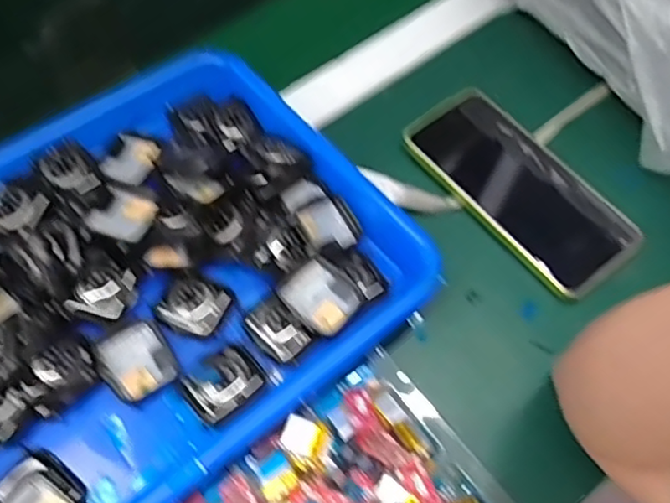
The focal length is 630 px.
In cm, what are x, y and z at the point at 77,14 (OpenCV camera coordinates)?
(-45.6, -41.9, 108.8)

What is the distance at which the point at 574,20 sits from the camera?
459 millimetres

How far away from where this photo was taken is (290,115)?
0.42 m

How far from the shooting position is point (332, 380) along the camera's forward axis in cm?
35.9

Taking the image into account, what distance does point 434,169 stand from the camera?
1.417ft

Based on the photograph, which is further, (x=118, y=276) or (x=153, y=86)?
(x=153, y=86)

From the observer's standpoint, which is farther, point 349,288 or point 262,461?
point 349,288

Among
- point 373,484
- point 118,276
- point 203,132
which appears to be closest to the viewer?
point 373,484

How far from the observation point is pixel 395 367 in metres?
0.36

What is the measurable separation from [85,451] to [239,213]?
15.7 centimetres

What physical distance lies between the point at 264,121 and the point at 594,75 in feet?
0.81

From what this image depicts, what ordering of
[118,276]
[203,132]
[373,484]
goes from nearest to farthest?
[373,484] < [118,276] < [203,132]

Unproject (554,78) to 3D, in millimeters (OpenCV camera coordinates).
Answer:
(170, -134, 493)

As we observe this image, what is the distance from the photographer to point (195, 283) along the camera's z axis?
0.36 metres

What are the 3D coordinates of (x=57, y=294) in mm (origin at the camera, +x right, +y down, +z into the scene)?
(-153, 24, 340)

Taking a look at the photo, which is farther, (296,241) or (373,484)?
(296,241)

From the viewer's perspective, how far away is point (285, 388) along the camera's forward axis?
349mm

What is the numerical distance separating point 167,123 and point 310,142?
10.4 cm

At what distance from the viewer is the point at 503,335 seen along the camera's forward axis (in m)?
0.39

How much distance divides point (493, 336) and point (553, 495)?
0.311 ft

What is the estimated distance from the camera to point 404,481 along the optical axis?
1.077 ft

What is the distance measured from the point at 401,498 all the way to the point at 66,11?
1.07 metres

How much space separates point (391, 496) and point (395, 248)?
0.14 metres
